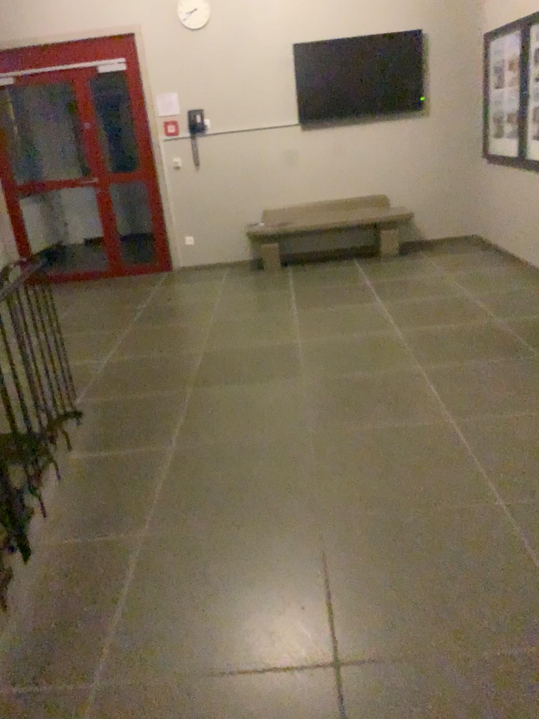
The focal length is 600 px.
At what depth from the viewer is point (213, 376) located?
12.4ft

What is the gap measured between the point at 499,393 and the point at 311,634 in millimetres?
1811

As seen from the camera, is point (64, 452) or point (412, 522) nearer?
point (412, 522)

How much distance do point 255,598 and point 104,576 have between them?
57 centimetres

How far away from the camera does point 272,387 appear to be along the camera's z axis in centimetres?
351

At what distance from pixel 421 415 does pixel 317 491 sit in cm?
80

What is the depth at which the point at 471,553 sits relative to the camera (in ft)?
6.70

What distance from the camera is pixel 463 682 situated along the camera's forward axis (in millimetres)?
1589

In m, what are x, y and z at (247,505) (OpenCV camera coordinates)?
(-0.09, 0.62, 2.44)

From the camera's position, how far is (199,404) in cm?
340

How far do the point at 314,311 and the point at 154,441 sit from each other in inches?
82.8

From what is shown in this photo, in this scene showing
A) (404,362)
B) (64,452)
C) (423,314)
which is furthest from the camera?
(423,314)

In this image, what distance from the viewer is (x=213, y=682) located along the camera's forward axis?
167cm

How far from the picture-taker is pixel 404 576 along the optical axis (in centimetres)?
198

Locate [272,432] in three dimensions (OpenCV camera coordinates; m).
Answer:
(0.02, 0.40, 3.01)

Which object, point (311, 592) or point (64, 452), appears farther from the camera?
point (64, 452)

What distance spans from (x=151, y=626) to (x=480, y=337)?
9.22 ft

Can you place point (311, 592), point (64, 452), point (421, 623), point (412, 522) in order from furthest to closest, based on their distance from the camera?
point (64, 452) > point (412, 522) > point (311, 592) > point (421, 623)

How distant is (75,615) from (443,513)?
4.38 ft

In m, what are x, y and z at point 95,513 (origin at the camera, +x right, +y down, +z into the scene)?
(-0.71, 0.67, 2.49)

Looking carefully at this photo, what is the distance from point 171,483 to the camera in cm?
266

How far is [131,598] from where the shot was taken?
201 centimetres
